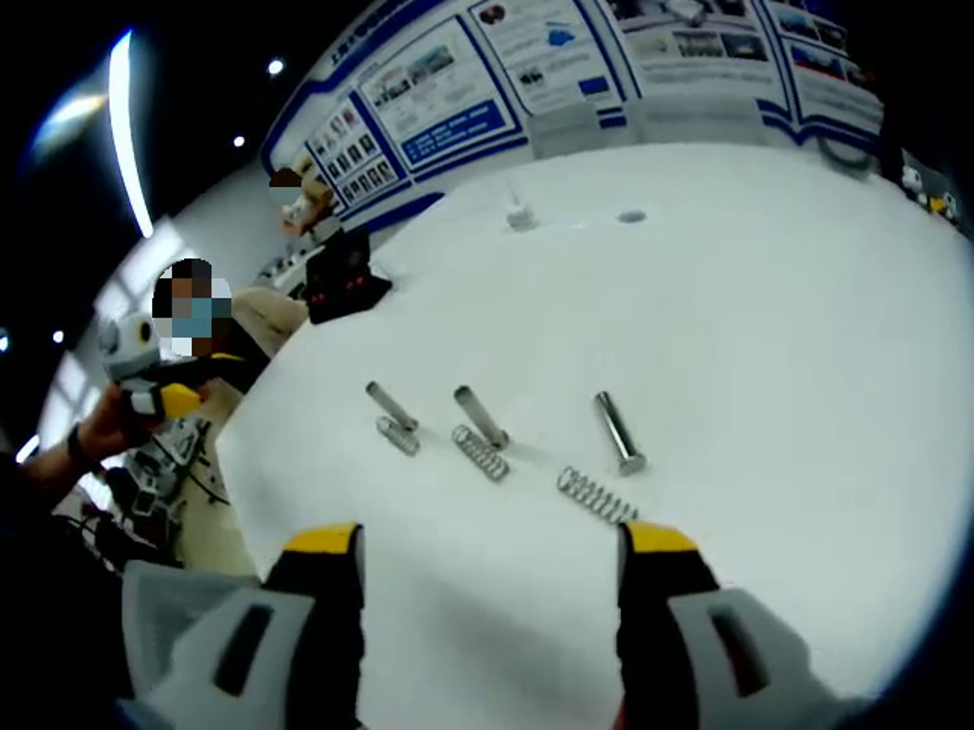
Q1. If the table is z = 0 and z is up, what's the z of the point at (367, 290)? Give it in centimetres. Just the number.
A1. 2.8

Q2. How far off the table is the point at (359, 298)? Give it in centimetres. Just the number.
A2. 2.2

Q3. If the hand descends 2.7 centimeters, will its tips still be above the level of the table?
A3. yes

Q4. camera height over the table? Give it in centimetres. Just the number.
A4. 18.1

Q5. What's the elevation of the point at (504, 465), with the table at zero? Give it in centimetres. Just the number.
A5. 0.0

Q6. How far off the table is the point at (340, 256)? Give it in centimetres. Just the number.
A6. 9.5

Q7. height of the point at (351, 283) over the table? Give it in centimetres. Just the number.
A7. 4.7

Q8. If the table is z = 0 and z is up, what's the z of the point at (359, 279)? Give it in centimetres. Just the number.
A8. 4.9

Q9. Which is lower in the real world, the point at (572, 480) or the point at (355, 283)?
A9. point at (572, 480)

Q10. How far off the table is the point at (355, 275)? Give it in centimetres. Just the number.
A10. 5.6

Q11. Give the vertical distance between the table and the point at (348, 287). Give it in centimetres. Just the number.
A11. 4.4

